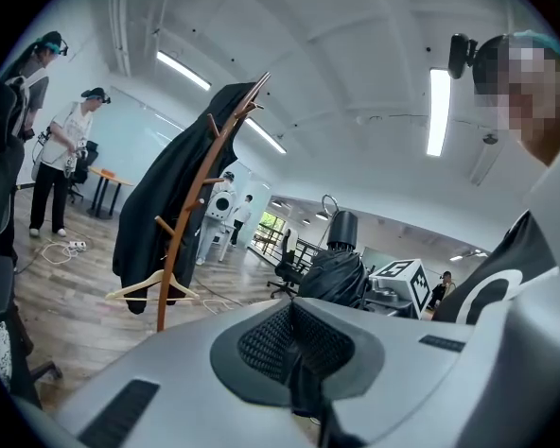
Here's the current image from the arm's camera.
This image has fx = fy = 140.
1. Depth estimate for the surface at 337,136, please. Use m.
It's roughly 2.889 m from the lens.
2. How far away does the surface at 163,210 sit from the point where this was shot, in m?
The camera is 0.446 m from the surface at 163,210.
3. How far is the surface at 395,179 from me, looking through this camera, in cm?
Looks like 254.5 cm.
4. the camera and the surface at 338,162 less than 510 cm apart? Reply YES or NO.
YES
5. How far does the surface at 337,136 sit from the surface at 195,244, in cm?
Around 357.3 cm.
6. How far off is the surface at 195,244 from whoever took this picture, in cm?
The depth is 55.6 cm.
